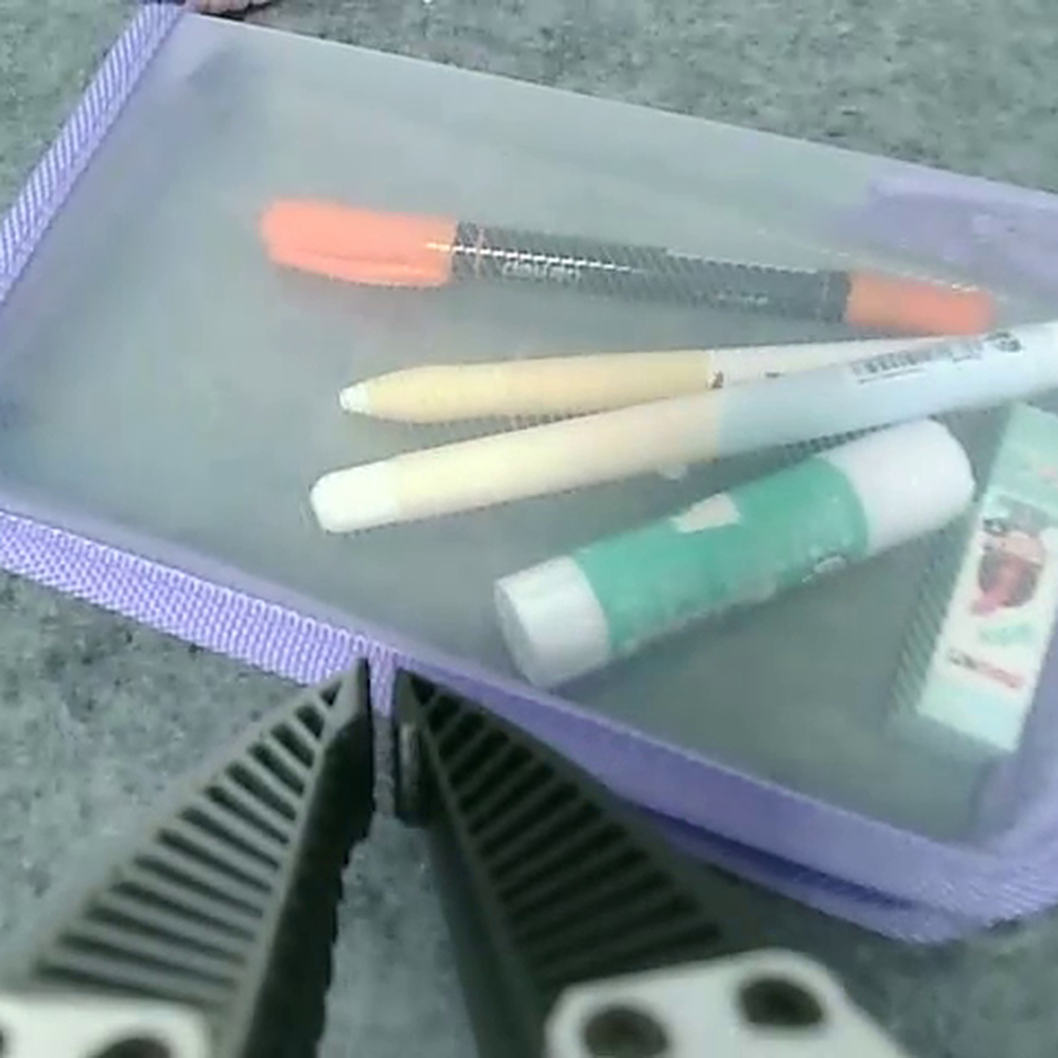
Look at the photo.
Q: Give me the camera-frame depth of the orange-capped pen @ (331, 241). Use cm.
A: 20.9 cm
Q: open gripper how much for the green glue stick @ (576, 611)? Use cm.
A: 1.9 cm
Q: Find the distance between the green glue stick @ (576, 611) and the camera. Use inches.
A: 6.3 in
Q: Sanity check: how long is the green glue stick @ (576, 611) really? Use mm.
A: 84 mm
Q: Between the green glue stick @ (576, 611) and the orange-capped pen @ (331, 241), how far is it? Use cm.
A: 10.0 cm
